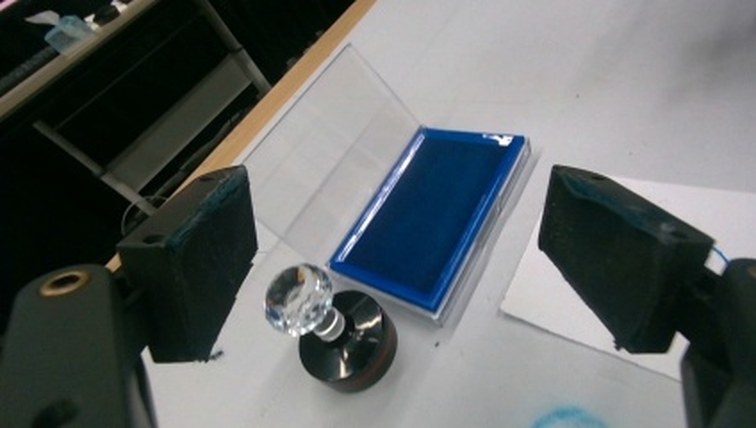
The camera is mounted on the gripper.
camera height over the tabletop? It's 7.9 inches up.
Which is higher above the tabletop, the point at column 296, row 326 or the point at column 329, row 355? It's the point at column 296, row 326.
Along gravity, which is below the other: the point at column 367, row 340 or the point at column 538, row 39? It's the point at column 538, row 39.
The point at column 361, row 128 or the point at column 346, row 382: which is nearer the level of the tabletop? The point at column 346, row 382 is lower.
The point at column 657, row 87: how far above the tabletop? Its height is 0.0 inches.
